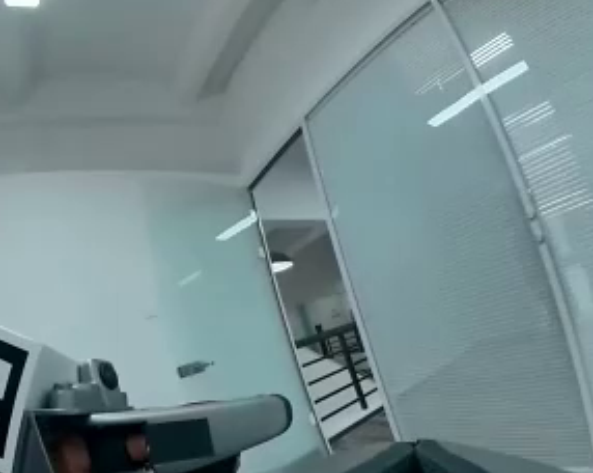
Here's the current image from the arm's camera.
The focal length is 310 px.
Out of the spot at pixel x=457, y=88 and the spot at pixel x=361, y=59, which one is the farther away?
spot at pixel x=361, y=59
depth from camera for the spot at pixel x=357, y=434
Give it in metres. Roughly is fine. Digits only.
2.4
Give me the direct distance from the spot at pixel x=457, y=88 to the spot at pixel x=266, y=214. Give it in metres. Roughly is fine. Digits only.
1.9
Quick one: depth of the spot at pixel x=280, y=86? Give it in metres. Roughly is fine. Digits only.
2.4
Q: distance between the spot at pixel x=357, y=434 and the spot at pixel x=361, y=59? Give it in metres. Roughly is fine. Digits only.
2.9
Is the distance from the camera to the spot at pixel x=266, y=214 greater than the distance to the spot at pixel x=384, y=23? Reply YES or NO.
YES.
